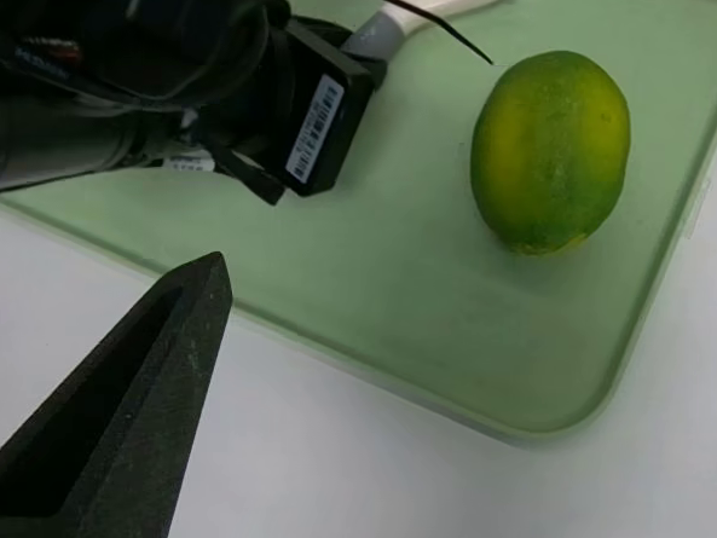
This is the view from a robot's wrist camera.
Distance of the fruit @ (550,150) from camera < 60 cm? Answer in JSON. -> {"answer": true}
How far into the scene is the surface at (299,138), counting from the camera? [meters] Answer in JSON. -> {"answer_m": 0.302}
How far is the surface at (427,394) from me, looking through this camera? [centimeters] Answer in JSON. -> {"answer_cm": 33.1}
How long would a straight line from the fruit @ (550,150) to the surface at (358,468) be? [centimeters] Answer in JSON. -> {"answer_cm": 15.4}
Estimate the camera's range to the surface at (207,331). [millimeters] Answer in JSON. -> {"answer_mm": 116}
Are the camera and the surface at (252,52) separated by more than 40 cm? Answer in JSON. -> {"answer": false}
